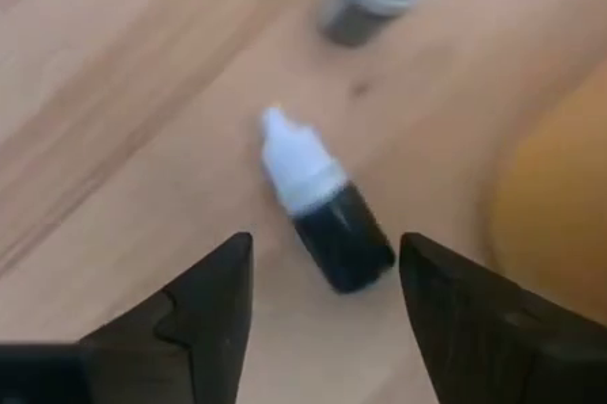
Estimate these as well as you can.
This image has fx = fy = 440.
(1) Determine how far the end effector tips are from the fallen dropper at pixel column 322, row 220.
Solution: 0.010 m.
